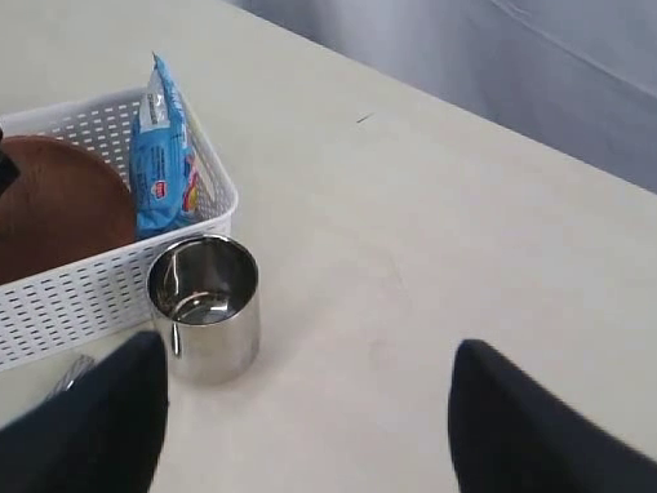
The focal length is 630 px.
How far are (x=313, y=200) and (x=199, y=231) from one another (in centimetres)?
15.5

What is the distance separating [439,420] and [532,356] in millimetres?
83

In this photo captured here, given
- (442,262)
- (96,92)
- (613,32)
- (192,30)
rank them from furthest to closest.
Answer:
(613,32)
(192,30)
(96,92)
(442,262)

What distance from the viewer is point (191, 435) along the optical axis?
1.304 ft

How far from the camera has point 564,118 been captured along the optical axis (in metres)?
0.900

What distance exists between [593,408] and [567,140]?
580 millimetres

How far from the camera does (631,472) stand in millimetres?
77

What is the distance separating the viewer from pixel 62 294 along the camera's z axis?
1.239 feet

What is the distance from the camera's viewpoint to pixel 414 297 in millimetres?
473

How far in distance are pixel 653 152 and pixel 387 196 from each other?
49.7 cm

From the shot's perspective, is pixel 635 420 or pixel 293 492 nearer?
pixel 293 492

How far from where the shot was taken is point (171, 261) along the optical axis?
391 millimetres

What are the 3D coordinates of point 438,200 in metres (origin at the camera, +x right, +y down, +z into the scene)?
(0.091, -0.038, 0.535)

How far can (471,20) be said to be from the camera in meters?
0.891

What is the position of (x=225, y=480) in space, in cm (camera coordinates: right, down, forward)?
(-6.1, 13.8, 38.2)

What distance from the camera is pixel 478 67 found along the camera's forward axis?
3.066 ft

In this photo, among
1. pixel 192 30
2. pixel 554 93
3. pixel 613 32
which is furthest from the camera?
pixel 554 93

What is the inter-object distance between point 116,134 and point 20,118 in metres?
0.070

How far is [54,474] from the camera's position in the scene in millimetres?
69

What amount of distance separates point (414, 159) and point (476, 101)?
1.506 ft

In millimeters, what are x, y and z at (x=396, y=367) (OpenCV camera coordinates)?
(46, 81, 436)

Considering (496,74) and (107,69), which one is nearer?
(107,69)

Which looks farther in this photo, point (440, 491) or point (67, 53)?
point (67, 53)
